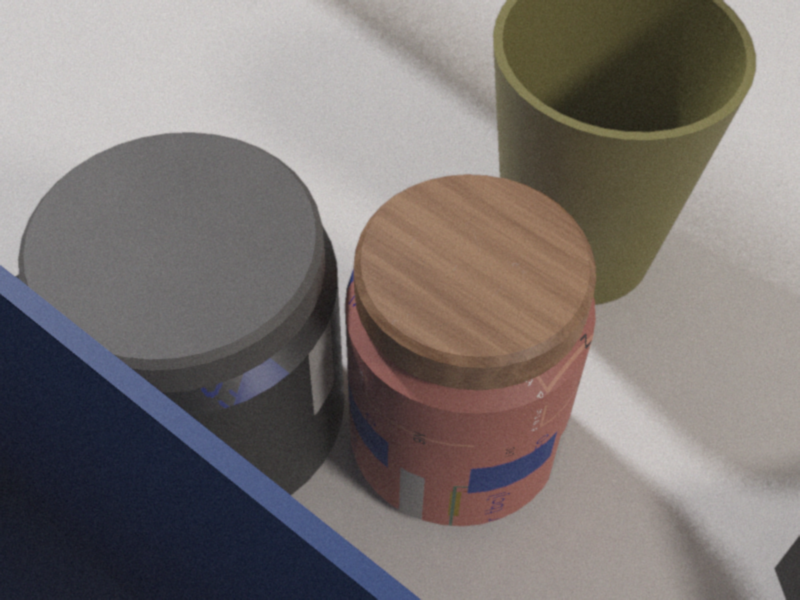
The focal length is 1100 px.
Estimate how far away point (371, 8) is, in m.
0.50
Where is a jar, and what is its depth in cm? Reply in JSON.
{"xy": [203, 288], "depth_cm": 29.0}
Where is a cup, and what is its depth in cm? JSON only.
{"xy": [618, 90], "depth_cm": 39.5}
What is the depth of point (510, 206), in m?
0.30
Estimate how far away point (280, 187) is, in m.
0.31
